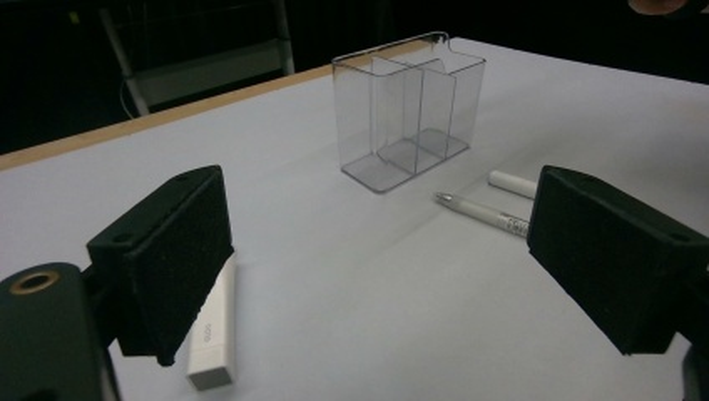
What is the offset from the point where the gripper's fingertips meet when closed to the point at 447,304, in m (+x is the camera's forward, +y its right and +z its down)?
(0.111, 0.051, 0.068)

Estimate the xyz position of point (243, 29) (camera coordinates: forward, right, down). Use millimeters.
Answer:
(2036, -628, -968)

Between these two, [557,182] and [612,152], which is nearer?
[557,182]

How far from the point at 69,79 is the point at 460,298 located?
183.9cm

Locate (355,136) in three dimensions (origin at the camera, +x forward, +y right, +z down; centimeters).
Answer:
(30.3, 0.0, -5.4)

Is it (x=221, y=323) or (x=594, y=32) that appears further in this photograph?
(x=594, y=32)

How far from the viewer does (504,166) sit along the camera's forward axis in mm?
339

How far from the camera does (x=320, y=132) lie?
411 millimetres

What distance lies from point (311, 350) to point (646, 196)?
290 mm

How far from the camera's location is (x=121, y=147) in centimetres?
40.1

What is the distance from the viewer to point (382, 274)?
0.240m

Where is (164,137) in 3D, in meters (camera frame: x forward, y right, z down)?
(0.418, -0.220, -0.073)

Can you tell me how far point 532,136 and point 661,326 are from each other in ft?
1.185

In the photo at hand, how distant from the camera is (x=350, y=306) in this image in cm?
22.1

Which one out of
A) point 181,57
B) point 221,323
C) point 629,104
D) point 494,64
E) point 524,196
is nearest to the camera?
point 221,323

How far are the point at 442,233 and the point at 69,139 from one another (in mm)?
487

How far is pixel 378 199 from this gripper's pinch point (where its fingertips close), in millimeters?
199

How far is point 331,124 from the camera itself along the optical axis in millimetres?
426

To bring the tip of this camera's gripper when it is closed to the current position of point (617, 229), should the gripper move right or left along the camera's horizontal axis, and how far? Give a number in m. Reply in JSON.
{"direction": "right", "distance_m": 0.041}

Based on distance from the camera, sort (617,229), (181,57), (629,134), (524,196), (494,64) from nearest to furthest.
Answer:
(617,229) < (524,196) < (629,134) < (494,64) < (181,57)

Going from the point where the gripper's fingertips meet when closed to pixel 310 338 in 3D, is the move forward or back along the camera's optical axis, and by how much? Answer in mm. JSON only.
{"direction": "forward", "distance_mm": 97}

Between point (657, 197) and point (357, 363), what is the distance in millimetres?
278

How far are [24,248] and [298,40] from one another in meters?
2.369

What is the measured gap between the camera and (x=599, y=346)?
0.635ft

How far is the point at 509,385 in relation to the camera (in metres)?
0.179

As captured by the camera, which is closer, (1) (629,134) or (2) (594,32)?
(1) (629,134)

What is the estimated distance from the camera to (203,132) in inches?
16.69
